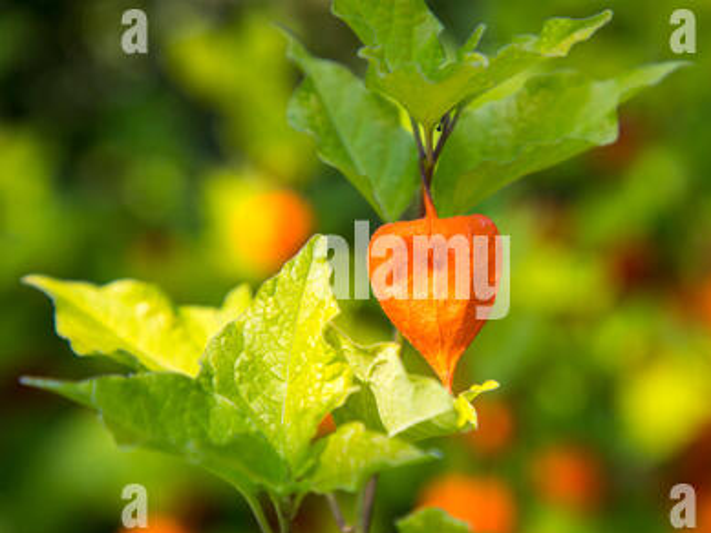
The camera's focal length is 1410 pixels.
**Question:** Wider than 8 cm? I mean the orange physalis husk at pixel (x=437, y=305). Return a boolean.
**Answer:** False

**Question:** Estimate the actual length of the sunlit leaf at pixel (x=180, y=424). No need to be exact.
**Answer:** 7 cm

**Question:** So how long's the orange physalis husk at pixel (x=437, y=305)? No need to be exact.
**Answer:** 5 cm

